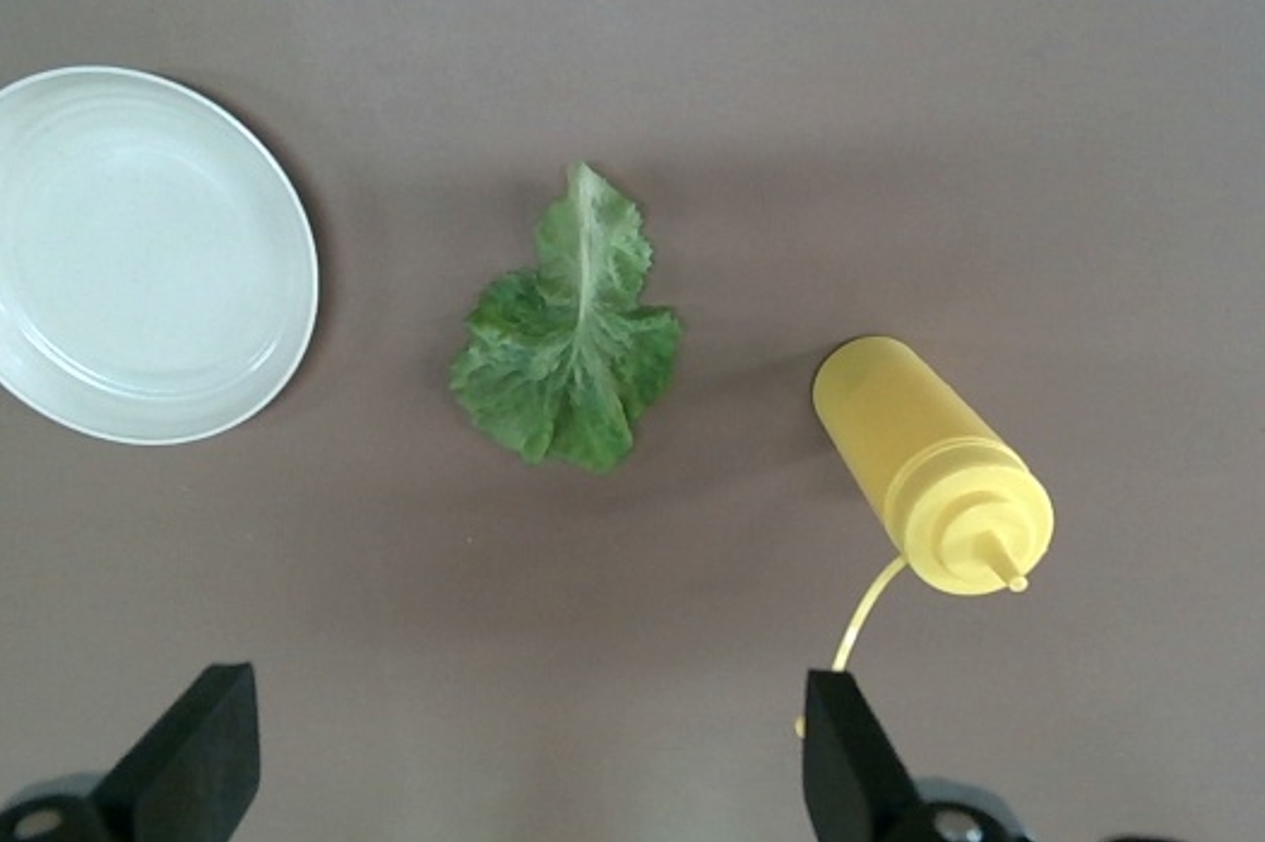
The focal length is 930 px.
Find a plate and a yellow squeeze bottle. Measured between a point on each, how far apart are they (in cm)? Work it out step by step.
Plate: pixel (123, 256), depth ≈ 49.2 cm
Yellow squeeze bottle: pixel (963, 508), depth ≈ 36.6 cm
Gap in the image plane ≈ 41.3 cm
Depth gap = 49.2 − 36.6 = 12.6 cm
Distance = √(gap in the image plane² + depth gap²) = √(41.3² + 12.6²) = 43.2 cm
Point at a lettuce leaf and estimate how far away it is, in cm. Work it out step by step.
Location: (566, 357)
Edges: (506, 443), (648, 243)
Span in the image = √((648 − 506)² + (443 − 243)²) = 245 px
Real span ≈ 13.7 cm
Depth = focal length × real span / span in the image = 930 × 13.7 / 245 = 52.0 cm
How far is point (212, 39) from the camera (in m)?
0.464
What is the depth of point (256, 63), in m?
0.468
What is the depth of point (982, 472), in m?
0.368
